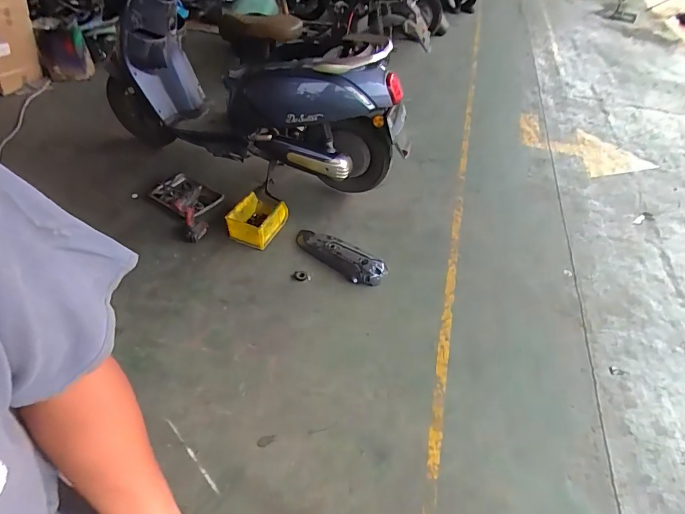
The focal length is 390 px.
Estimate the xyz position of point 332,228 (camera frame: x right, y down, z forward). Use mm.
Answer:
(-51, -145, 2005)

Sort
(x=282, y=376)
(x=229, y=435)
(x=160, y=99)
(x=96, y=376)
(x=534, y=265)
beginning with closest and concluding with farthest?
(x=96, y=376) < (x=229, y=435) < (x=282, y=376) < (x=534, y=265) < (x=160, y=99)

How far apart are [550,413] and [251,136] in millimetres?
1755

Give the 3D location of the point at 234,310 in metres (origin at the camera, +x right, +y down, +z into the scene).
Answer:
(-0.456, 0.227, 1.654)

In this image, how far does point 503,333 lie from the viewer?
5.486 feet

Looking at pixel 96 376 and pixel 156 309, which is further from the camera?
pixel 156 309

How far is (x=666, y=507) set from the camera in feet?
4.016

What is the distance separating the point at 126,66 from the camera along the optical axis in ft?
6.510

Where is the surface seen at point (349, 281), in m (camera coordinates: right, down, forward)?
(0.034, 0.116, 1.810)

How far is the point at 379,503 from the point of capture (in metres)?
1.203

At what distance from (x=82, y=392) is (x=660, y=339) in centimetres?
205.3

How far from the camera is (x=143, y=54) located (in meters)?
1.903

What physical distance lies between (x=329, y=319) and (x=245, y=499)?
705 mm

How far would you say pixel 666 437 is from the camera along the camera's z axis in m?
1.353

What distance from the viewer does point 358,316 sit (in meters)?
1.676

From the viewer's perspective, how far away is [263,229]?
1901 mm

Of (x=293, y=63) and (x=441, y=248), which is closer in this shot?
(x=293, y=63)

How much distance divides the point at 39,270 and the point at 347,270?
1561mm

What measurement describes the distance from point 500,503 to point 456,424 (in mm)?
271

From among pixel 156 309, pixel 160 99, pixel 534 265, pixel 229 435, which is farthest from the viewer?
pixel 160 99

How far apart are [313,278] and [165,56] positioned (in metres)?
1.386

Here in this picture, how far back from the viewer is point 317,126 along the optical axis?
1.925m

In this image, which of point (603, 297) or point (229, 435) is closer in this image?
point (229, 435)
